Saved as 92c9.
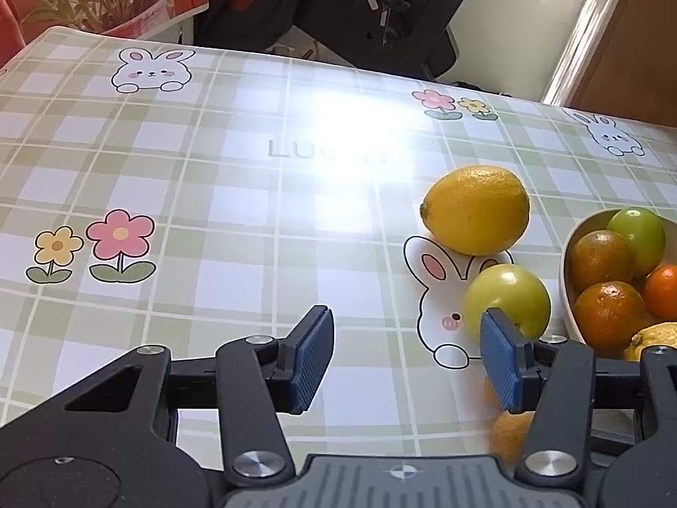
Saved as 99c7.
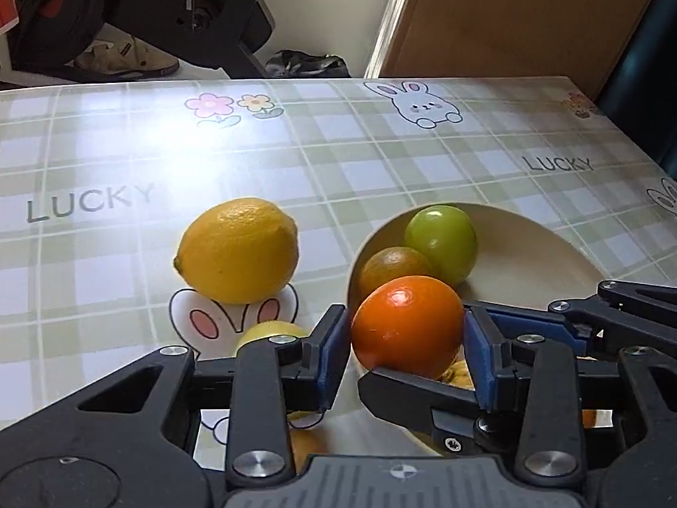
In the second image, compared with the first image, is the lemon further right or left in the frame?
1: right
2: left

2: left

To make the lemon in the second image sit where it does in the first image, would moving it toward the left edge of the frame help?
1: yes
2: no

2: no

